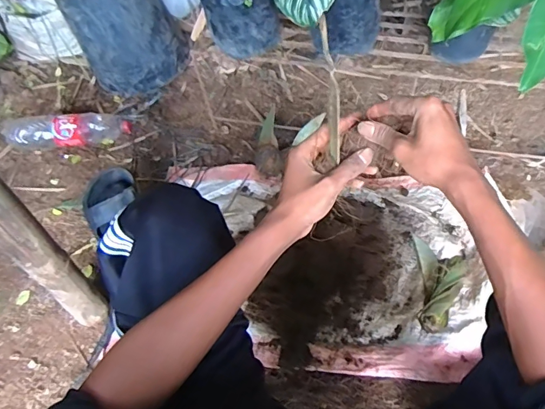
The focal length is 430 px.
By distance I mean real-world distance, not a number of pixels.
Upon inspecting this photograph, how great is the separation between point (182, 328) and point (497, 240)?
298mm

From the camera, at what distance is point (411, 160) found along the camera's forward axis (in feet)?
1.359

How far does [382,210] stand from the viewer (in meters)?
1.021

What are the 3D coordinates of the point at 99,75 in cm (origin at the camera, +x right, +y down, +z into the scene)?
(-53.2, -40.0, 141.3)

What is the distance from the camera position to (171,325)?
41.7cm

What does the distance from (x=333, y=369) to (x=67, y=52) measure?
4.422 feet

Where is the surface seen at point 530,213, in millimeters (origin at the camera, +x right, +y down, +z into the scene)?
(550, 19, 863)

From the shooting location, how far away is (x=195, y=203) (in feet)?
1.685

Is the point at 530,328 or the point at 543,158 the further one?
the point at 543,158

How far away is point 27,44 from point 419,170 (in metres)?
1.499

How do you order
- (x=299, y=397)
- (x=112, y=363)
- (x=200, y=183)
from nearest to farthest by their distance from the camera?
(x=112, y=363) < (x=299, y=397) < (x=200, y=183)

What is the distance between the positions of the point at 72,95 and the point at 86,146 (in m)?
0.270

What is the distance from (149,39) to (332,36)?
671 mm

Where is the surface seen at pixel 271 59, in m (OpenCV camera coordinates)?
(0.003, -0.466, 1.410)

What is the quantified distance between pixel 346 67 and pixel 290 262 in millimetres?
782

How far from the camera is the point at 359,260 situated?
900 millimetres

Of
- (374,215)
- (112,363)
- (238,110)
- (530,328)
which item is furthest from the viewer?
(238,110)

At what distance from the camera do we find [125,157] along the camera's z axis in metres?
1.273

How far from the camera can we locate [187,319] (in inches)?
16.60

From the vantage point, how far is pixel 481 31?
0.798 metres

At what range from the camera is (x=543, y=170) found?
104.6 centimetres

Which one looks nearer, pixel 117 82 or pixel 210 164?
pixel 210 164
